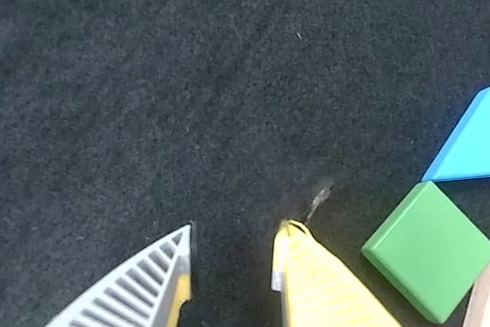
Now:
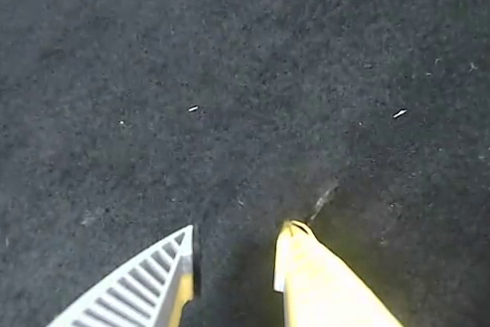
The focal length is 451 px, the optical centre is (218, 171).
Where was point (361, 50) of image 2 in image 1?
[76, 217]
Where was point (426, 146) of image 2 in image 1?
hidden
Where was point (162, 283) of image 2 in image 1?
on the gripper
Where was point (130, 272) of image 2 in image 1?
on the gripper
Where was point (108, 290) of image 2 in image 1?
on the gripper
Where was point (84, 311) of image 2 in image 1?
on the gripper
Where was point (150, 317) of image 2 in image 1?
on the gripper
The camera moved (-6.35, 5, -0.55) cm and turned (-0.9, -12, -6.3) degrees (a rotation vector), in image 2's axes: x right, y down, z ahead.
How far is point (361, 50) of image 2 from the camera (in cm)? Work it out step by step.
Match in image 1: (76, 217)
Lens distortion: small
Without the rotation = (76, 217) rotated by (0.9, 12, 6.3) degrees = (171, 198)
Disparity in x = 171 − 361 = -190 px
Pixels from centre = 171 − 218 = -47 px
Depth = (focal length × move right − pixels from centre × move ahead) / disparity = (451 × (-6.35) − (-47) × (-0.55)) / (-190) = (-2863.85 − 25.85) / (-190) = -2889.7 / (-190) = 15.2 cm
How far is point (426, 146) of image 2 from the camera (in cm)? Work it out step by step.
Match in image 1: hidden, so can't triangulate
Depth ≈ 14.8 cm
